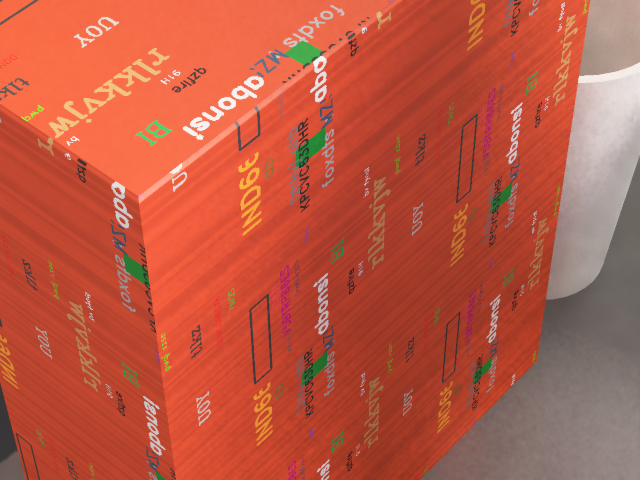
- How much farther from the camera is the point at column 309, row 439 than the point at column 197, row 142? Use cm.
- Approx. 10.7 cm.
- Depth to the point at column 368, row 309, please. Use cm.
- Approx. 40.7 cm.
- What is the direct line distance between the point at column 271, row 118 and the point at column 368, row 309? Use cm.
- Approx. 9.6 cm.
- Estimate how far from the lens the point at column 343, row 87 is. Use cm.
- Approx. 34.1 cm.
